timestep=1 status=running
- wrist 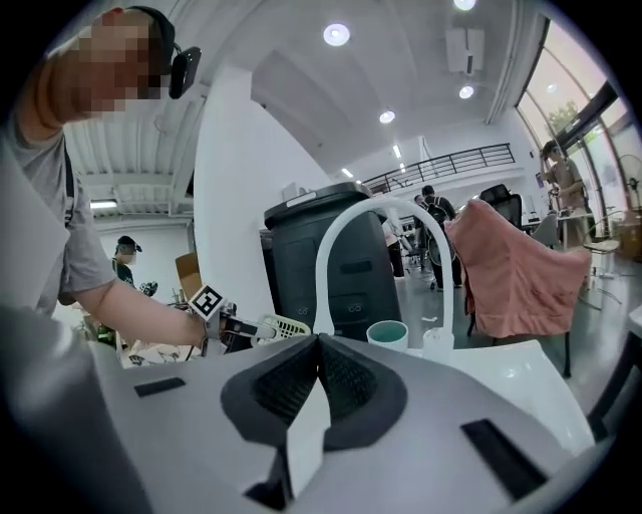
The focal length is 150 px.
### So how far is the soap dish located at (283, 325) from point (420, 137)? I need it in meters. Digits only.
7.810

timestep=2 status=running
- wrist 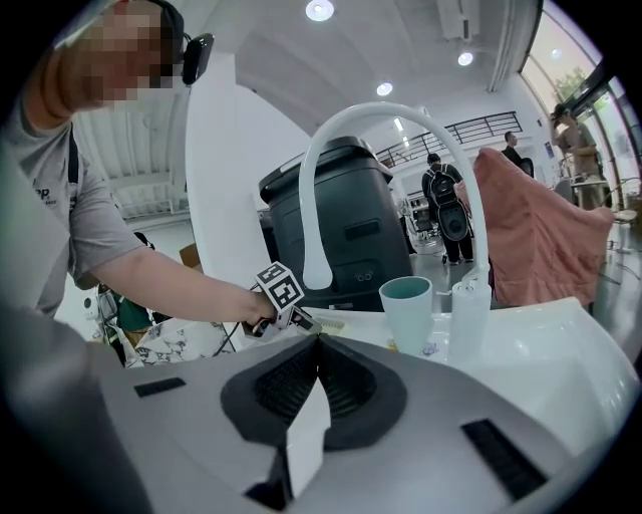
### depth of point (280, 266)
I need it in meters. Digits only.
0.324

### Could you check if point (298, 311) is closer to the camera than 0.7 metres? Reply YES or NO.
YES

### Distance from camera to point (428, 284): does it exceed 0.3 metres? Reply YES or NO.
NO

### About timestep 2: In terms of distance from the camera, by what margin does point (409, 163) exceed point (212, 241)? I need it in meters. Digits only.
3.835

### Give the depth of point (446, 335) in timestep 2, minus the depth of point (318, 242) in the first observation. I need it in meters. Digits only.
-0.416

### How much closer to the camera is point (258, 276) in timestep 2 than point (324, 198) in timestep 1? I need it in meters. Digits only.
0.233

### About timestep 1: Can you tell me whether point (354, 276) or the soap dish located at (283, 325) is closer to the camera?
soap dish located at (283, 325)

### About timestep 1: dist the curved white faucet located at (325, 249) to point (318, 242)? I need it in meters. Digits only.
0.429

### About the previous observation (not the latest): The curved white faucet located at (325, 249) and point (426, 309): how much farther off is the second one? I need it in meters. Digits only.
1.319

